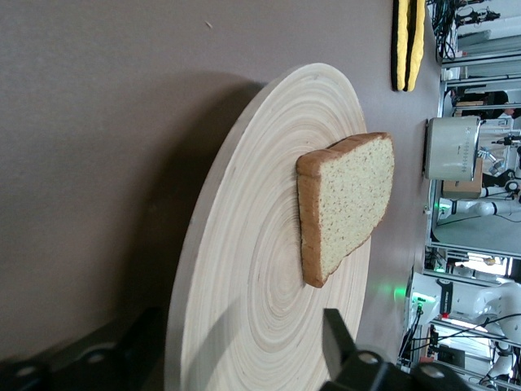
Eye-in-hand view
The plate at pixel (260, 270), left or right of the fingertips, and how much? Right 9 mm.
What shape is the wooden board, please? The wooden board is round.
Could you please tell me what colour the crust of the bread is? The crust of the bread is brown.
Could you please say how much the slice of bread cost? Sorry, the photo can't show that.
